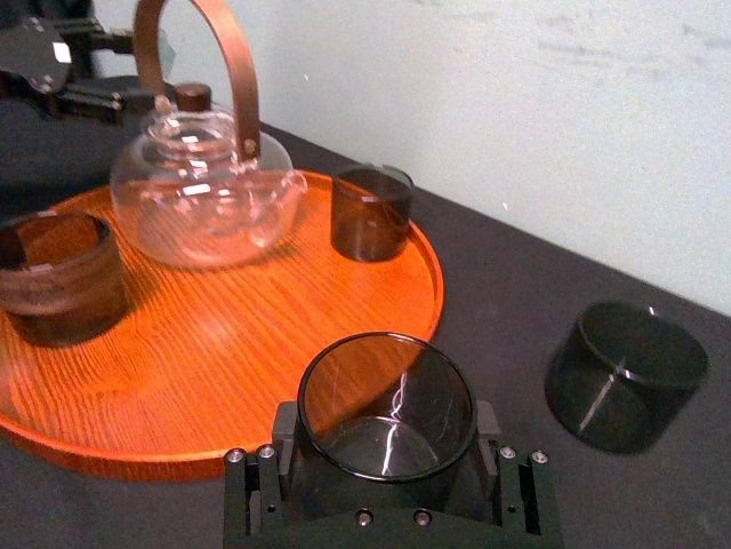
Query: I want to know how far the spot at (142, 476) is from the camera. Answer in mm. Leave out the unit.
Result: 217
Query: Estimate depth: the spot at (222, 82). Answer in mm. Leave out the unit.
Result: 706
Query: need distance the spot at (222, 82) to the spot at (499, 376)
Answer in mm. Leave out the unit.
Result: 641
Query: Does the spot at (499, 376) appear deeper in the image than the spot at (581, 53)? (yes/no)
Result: No.
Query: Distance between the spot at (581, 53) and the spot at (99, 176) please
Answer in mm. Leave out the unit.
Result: 486
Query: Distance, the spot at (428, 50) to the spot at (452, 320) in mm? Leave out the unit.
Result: 295
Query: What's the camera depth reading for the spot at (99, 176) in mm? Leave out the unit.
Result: 479
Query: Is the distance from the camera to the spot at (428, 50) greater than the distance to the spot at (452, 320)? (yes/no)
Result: Yes.
